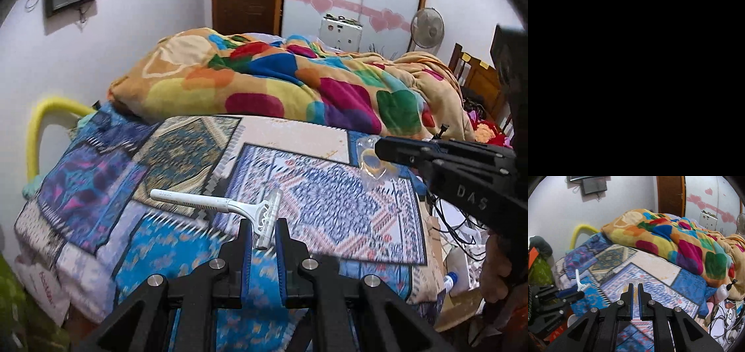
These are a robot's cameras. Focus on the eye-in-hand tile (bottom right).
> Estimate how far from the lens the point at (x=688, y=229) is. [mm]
roughly 582 mm
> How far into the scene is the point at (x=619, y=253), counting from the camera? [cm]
roughly 42.9 cm
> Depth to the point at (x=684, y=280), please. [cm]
roughly 26.7 cm
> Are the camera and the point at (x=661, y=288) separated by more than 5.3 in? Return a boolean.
true
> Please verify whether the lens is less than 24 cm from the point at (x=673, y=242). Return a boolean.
false
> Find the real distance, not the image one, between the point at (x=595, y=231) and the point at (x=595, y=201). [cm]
roughly 49.6 cm
